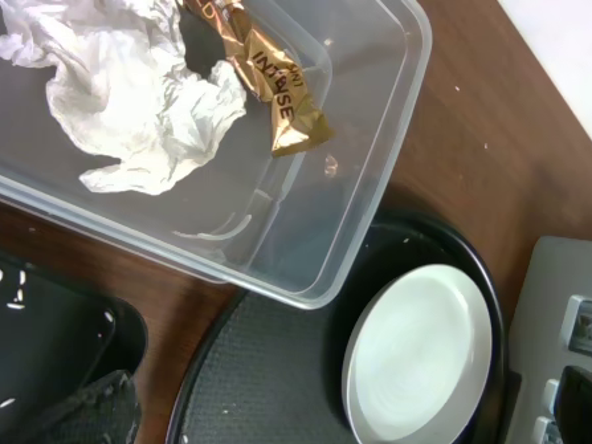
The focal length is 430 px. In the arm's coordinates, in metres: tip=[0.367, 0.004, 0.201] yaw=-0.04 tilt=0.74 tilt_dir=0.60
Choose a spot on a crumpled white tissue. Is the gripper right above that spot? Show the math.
Crumpled white tissue: pixel (125, 93)
Spot straight below the gripper: (144, 279)
Error right in the picture ≈ -0.015 m
Error up in the picture ≈ 0.103 m
Picture right, in the arm's axes = (cos(yaw), sin(yaw)) = (cos(-0.04), sin(-0.04)) = (0.999, -0.040)
Picture up, in the arm's axes = (-sin(yaw), cos(yaw)) = (0.040, 0.999)
Move = error right × picture right + error up × picture up = -0.015 × (0.999, -0.040) + 0.103 × (0.040, 0.999) = (-0.011, 0.103) m
New position = tip + move = (0.367, 0.004) + (-0.011, 0.103) = (0.356, 0.107) m
Distance to move = √((-0.011)² + 0.103²) = 0.104 m
Lined up (within 0.02 m)? 0.104 ≥ 0.02, so no
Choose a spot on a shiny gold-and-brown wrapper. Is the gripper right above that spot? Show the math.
Shiny gold-and-brown wrapper: pixel (264, 80)
Spot straight below the gripper: (144, 279)
Error right in the picture ≈ 0.067 m
Error up in the picture ≈ 0.129 m
Picture right, in the arm's axes = (cos(yaw), sin(yaw)) = (cos(-0.04), sin(-0.04)) = (0.999, -0.040)
Picture up, in the arm's axes = (-sin(yaw), cos(yaw)) = (0.040, 0.999)
Move = error right × picture right + error up × picture up = 0.067 × (0.999, -0.040) + 0.129 × (0.040, 0.999) = (0.072, 0.126) m
New position = tip + move = (0.367, 0.004) + (0.072, 0.126) = (0.439, 0.130) m
Distance to move = √(0.072² + 0.126²) = 0.145 m
Lined up (within 0.02 m)? 0.145 ≥ 0.02, so no
